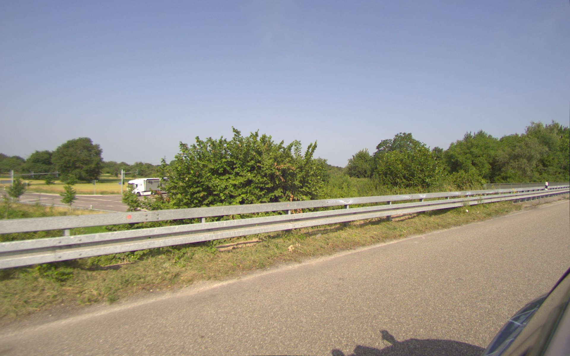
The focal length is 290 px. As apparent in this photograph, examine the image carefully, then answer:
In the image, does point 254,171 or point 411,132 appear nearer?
point 254,171

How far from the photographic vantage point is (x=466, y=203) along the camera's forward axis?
1157 cm

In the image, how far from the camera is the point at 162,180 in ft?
33.1

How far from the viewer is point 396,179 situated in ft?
51.5

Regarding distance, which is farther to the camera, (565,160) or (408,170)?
(565,160)

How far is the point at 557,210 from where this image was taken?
13.7 metres

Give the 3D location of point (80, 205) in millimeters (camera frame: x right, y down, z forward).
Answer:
(-37802, 5597, 55332)

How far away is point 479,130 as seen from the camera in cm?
6015

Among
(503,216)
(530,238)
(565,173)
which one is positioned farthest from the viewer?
(565,173)

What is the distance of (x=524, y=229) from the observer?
8.46 metres

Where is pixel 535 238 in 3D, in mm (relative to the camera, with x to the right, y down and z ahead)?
(6256, 1505, 7242)

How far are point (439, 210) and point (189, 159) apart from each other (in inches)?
362

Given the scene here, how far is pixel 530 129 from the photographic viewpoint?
49.5 m

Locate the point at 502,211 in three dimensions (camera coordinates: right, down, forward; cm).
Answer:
(941, 150, 1252)

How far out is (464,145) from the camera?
58.2 metres

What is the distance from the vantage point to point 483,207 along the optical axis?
488 inches

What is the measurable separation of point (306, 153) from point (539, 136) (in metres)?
57.5

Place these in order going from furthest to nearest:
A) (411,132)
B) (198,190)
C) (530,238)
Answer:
(411,132), (198,190), (530,238)

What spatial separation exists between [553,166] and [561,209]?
39859 mm

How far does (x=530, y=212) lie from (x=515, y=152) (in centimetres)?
4312

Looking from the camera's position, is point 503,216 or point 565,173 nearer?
point 503,216

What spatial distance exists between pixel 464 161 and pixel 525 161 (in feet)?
35.5

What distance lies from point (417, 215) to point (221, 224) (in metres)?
6.46
